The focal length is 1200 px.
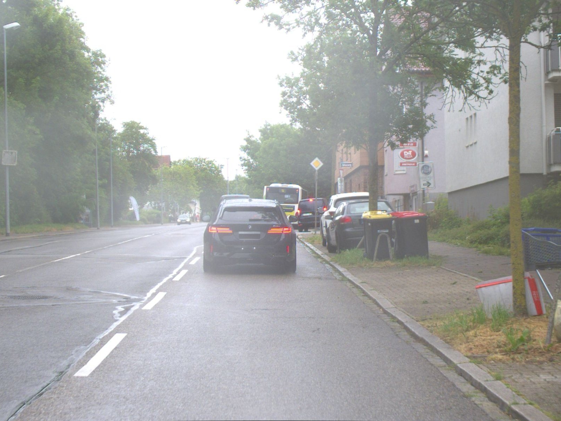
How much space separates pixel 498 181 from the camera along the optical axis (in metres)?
38.8

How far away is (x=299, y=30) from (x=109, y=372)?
18396 mm

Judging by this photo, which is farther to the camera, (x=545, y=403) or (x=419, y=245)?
(x=419, y=245)

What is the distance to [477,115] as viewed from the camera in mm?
42131

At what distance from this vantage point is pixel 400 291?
19522 mm

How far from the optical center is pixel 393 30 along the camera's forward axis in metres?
28.2

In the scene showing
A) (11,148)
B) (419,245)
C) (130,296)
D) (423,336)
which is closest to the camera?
(423,336)

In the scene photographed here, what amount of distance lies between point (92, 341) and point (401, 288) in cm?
833

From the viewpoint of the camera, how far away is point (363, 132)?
91.8ft

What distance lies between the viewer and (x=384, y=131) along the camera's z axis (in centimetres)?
2802

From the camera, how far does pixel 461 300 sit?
56.8 ft

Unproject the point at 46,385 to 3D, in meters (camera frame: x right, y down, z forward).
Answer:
(-1.94, 1.44, 9.94)

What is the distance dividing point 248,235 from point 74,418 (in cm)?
1503

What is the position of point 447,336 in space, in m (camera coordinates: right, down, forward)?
(1.76, 1.32, 12.67)

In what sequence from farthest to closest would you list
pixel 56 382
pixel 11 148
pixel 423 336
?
pixel 11 148, pixel 423 336, pixel 56 382

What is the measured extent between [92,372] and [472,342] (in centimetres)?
387

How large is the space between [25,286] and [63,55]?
56384mm

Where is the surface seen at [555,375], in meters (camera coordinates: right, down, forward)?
(2.30, 1.37, 10.08)

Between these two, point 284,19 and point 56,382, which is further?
point 284,19

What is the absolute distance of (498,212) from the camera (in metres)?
39.1

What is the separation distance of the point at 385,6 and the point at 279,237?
7.49 metres

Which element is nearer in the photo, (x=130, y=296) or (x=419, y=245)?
(x=130, y=296)

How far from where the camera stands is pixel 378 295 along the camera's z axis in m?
18.8
